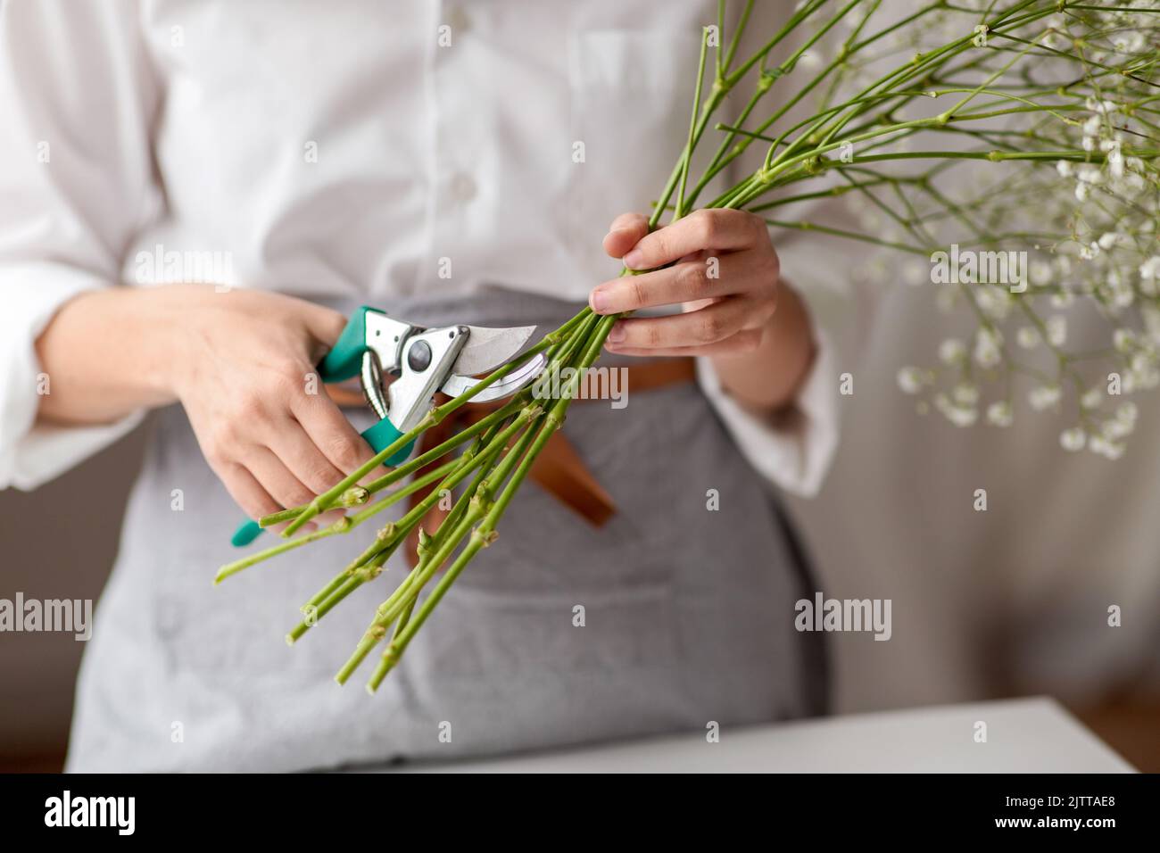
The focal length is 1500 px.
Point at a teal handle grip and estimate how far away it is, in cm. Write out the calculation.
Location: (341, 373)
Endpoints: (244, 547), (374, 310)
Apparent size = √((374 - 244)² + (547 - 310)²) = 270 px
Real size ≈ 13.4 cm
Distance = focal length · real size / apparent size = 1500 · 13.4 / 270 = 74.4 cm
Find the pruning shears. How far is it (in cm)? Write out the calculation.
Location: (417, 373)
Endpoints: (231, 540), (533, 327)
Apparent size = √((533 - 231)² + (540 - 327)²) = 370 px
Real size ≈ 17.7 cm
Distance = focal length · real size / apparent size = 1500 · 17.7 / 370 = 71.8 cm
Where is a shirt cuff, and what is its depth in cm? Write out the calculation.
Location: (788, 431)
Endpoints: (697, 370), (833, 455)
Apparent size = √((833 - 697)² + (455 - 370)²) = 160 px
Real size ≈ 11.0 cm
Distance = focal length · real size / apparent size = 1500 · 11.0 / 160 = 103.1 cm
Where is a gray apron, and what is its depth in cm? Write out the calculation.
Location: (491, 622)
Endpoints: (85, 657), (804, 564)
Apparent size = √((804 - 85)² + (657 - 564)²) = 725 px
Real size ≈ 46.9 cm
Distance = focal length · real size / apparent size = 1500 · 46.9 / 725 = 97.0 cm
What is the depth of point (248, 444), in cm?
74.2
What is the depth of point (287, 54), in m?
0.899
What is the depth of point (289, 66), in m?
0.899
